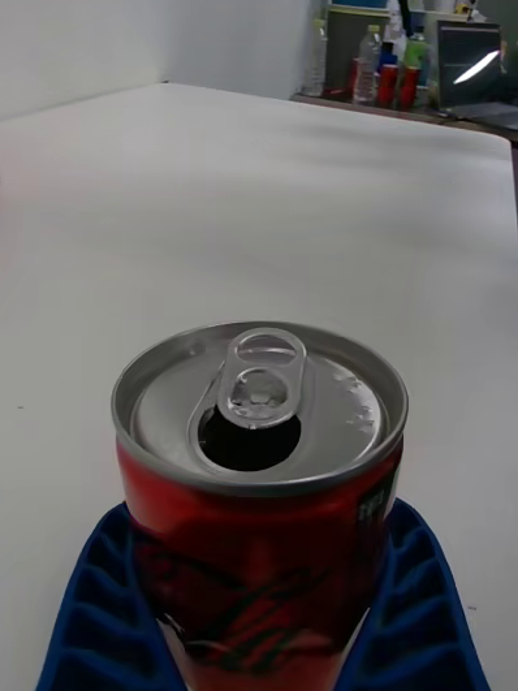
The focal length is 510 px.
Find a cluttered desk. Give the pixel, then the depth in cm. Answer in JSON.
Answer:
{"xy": [478, 57], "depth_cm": 163.4}

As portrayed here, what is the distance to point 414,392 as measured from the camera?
259mm

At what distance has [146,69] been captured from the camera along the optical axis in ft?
2.79

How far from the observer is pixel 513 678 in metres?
0.15

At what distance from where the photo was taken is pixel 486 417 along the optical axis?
246 millimetres

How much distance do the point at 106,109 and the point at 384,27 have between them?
4.357 feet

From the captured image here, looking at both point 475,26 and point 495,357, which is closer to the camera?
point 495,357

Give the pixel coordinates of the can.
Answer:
(263, 512)

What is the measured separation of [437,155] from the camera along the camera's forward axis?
654 mm

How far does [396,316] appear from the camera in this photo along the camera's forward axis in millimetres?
318

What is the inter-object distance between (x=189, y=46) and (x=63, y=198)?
67.6cm

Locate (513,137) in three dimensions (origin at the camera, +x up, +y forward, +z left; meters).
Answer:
(0.600, 1.444, -0.732)

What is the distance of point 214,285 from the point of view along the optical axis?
0.33 m

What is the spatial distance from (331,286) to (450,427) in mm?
137

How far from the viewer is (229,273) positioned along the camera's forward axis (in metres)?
0.35

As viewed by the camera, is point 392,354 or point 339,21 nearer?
point 392,354

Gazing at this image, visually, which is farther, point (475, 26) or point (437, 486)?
point (475, 26)

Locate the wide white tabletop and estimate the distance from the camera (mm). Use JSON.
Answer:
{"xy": [280, 207], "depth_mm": 457}

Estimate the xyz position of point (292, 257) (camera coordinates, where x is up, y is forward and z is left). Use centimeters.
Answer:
(6.5, 37.6, -2.4)

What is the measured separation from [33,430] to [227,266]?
181 millimetres
